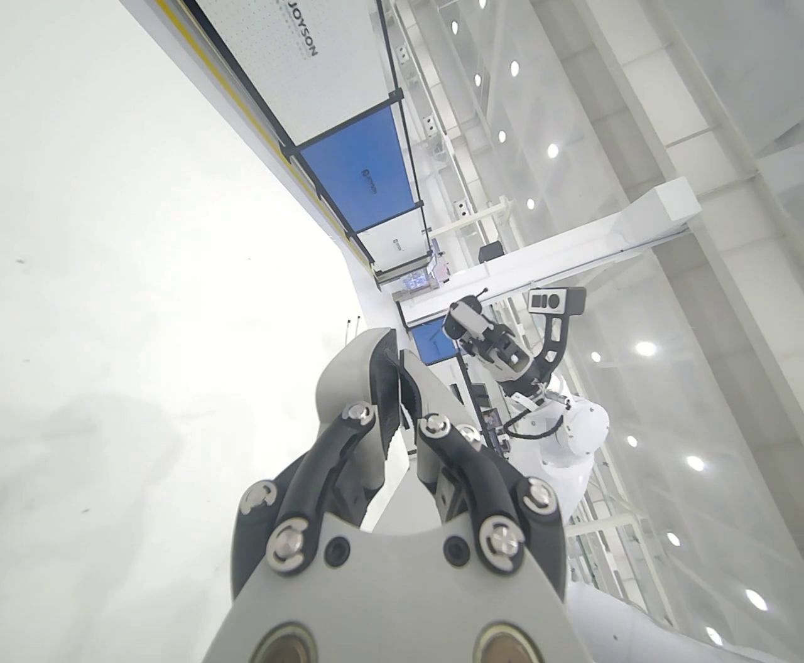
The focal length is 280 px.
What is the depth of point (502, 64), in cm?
387.4
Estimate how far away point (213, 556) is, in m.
0.177
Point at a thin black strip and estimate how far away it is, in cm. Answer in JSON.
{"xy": [394, 95], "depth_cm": 165.9}
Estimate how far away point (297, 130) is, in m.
1.736
